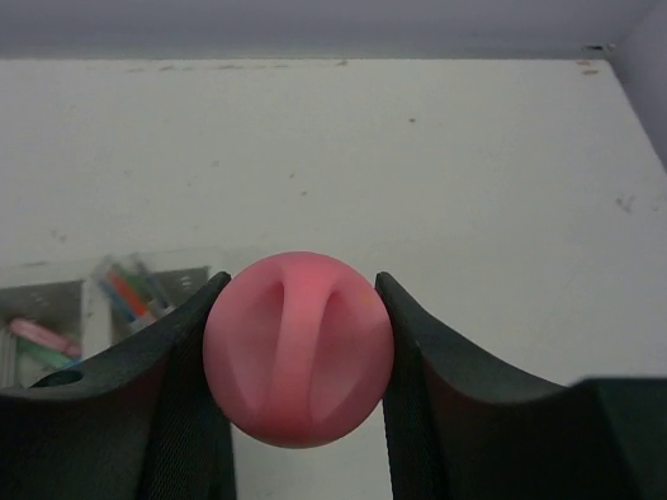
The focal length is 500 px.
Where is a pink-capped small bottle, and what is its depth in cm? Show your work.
Location: (298, 350)
Edges: (298, 251), (298, 447)
Size in the image = 447 - 251 = 196 px
Physical size: about 4.2 cm
Depth = focal length * physical size / size in the image = 500 * 4.2 / 196 = 10.7 cm
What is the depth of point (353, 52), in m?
0.70
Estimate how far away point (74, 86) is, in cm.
58.7
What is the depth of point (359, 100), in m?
0.66
